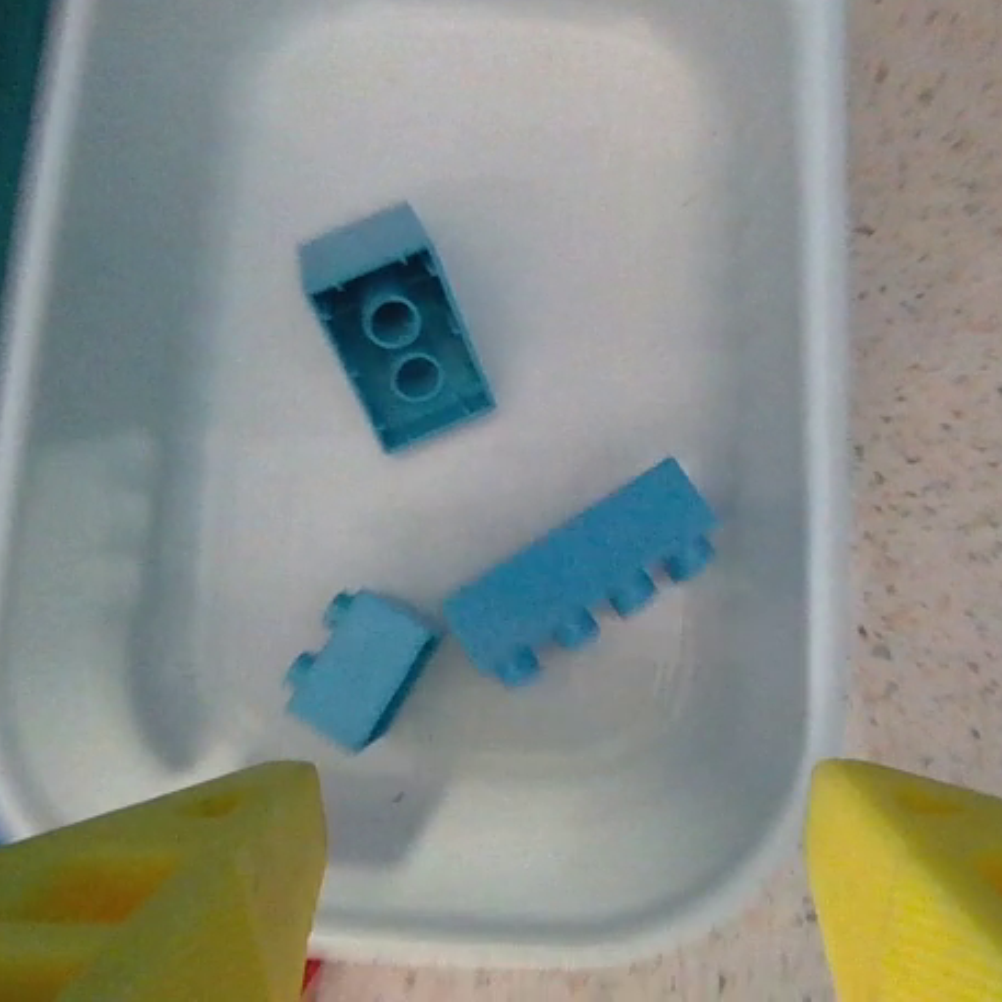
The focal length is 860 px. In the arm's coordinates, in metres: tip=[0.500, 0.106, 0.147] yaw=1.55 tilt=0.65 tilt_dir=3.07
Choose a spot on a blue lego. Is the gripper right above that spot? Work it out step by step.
Blue lego: pixel (536, 597)
Where the gripper would land: (544, 717)
Gap right in the picture: about -0.002 m
Gap up in the picture: about 0.028 m
Picture right, in the arm's axes = (cos(yaw), sin(yaw)) = (cos(1.55), sin(1.55)) = (0.021, 1.000)
Picture up, in the arm's axes = (-sin(yaw), cos(yaw)) = (-1.000, 0.021)
Move = gap right * picture right + gap up * picture up = -0.002 * (0.021, 1.000) + 0.028 * (-1.000, 0.021) = (-0.028, -0.001) m
Target = tip + move = (0.500, 0.106) + (-0.028, -0.001) = (0.472, 0.105) m
Distance to move = sqrt((-0.028)^2 + (-0.001)^2) = 0.028 m
Lined up (within 0.02 m)? 0.028 >= 0.02, so no
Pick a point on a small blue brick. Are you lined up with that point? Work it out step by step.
Small blue brick: pixel (351, 689)
Where the gripper would land: (544, 717)
Gap right in the picture: about -0.042 m
Gap up in the picture: about 0.008 m
Picture right, in the arm's axes = (cos(yaw), sin(yaw)) = (cos(1.55), sin(1.55)) = (0.021, 1.000)
Picture up, in the arm's axes = (-sin(yaw), cos(yaw)) = (-1.000, 0.021)
Move = gap right * picture right + gap up * picture up = -0.042 * (0.021, 1.000) + 0.008 * (-1.000, 0.021) = (-0.009, -0.042) m
Target = tip + move = (0.500, 0.106) + (-0.009, -0.042) = (0.491, 0.064) m
Distance to move = sqrt((-0.009)^2 + (-0.042)^2) = 0.043 m
Lined up (within 0.02 m)? 0.043 >= 0.02, so no
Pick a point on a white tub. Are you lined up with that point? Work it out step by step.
White tub: pixel (608, 130)
Where the gripper would land: (544, 717)
Gap right in the picture: about 0.019 m
Gap up in the picture: about 0.158 m
Picture right, in the arm's axes = (cos(yaw), sin(yaw)) = (cos(1.55), sin(1.55)) = (0.021, 1.000)
Picture up, in the arm's axes = (-sin(yaw), cos(yaw)) = (-1.000, 0.021)
Move = gap right * picture right + gap up * picture up = 0.019 * (0.021, 1.000) + 0.158 * (-1.000, 0.021) = (-0.158, 0.022) m
Target = tip + move = (0.500, 0.106) + (-0.158, 0.022) = (0.342, 0.128) m
Distance to move = sqrt((-0.158)^2 + 0.022^2) = 0.160 m
Lined up (within 0.02 m)? 0.160 >= 0.02, so no
